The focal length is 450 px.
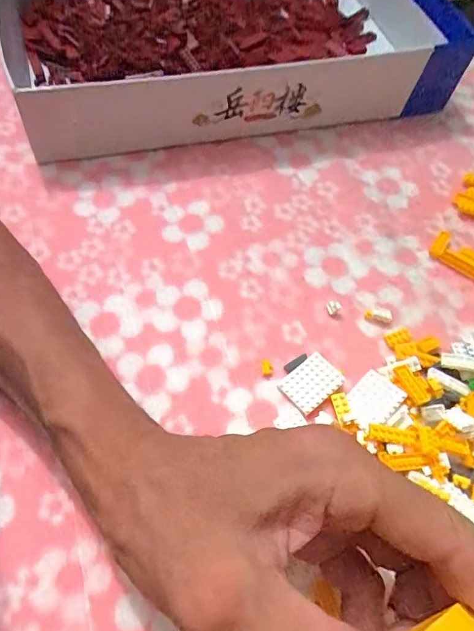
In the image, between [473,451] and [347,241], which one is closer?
[473,451]

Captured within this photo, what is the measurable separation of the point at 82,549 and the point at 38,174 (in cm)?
25.5

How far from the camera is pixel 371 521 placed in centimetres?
13.9

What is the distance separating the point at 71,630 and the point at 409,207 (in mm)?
343

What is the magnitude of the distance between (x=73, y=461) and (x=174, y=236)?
190 millimetres

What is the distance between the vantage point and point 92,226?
307 mm

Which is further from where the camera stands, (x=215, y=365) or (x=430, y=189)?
(x=430, y=189)

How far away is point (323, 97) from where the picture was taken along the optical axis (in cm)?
37.3

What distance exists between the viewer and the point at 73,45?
38.2cm

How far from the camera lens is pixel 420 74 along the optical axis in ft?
1.280

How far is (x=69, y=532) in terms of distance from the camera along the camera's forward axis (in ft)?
0.684

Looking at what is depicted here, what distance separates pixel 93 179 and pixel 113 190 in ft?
0.065

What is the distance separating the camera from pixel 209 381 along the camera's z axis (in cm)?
26.3

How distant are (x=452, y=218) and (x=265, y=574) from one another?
12.37 inches

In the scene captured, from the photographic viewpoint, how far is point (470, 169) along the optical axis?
1.274ft

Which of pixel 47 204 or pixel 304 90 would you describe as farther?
pixel 304 90

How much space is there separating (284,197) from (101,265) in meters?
0.144

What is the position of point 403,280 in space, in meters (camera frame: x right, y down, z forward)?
(0.111, -0.023, 0.318)

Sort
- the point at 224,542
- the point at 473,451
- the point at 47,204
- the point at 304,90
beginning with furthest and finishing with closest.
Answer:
the point at 304,90 > the point at 47,204 > the point at 473,451 > the point at 224,542

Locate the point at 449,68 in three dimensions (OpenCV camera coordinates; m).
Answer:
(0.170, -0.200, 0.394)

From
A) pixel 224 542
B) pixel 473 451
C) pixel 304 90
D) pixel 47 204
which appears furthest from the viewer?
pixel 304 90

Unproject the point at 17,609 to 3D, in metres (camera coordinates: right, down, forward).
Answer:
(-0.098, 0.132, 0.190)

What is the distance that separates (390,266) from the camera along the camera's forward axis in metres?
0.325
